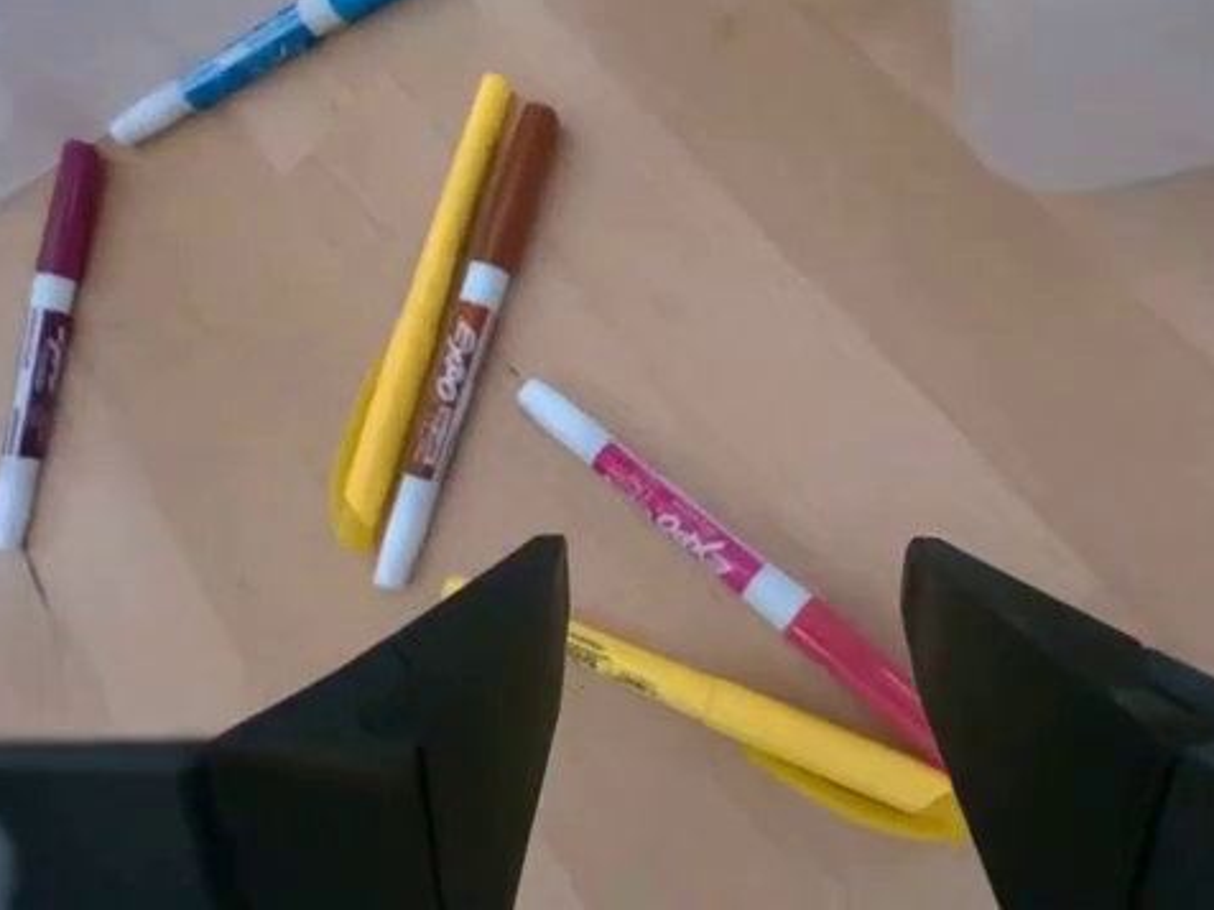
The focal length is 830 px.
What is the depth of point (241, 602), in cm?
23.7
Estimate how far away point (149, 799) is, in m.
0.034
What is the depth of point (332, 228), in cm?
24.7
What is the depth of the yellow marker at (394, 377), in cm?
22.9
